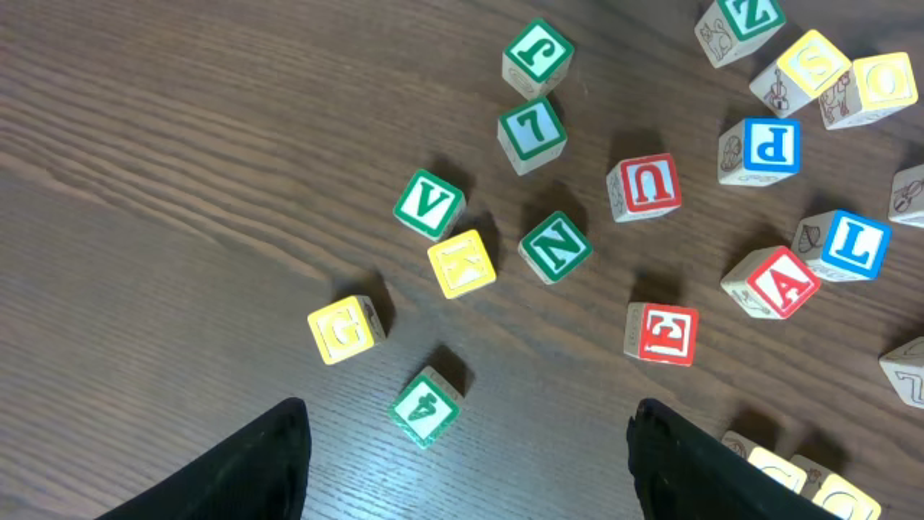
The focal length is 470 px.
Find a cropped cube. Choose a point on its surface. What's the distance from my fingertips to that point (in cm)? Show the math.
Where the fingertips would meet: pixel (460, 426), depth ≈ 9.5 cm
Cropped cube: pixel (540, 51), depth ≈ 26.6 cm
Ahead = object depth − fingertip depth = 26.6 − 9.5 = 17.1 cm
Right of the fingertips ≈ 4.4 cm
Down from the fingertips ≈ -15.3 cm
Straight-line distance = √(ahead² + right² + down²) = √(17.1² + 4.4² + (-15.3)²) = 23.4 cm
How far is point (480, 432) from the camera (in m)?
0.279
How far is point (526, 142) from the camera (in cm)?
26.2
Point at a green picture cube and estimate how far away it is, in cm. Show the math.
Location: (556, 247)
Edge pixels: (531, 268), (576, 230)
Size in the image = √((576 − 531)² + (268 − 230)²) = 59 px
Actual size ≈ 3.2 cm
Depth = focal length × actual size / size in the image = 470 × 3.2 / 59 = 25.5 cm
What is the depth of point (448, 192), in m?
0.261
